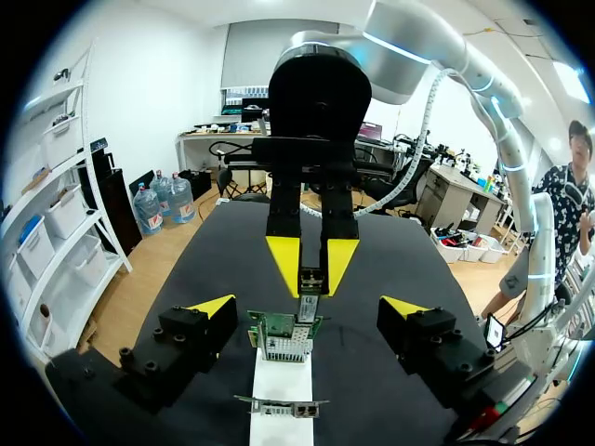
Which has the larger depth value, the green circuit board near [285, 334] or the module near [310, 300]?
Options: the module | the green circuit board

the green circuit board

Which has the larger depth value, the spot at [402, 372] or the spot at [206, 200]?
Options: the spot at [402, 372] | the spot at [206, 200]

the spot at [206, 200]

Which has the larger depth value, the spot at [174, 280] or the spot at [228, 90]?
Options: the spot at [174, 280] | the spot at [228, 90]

the spot at [228, 90]

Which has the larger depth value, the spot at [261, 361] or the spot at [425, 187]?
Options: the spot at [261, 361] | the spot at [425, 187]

the spot at [425, 187]

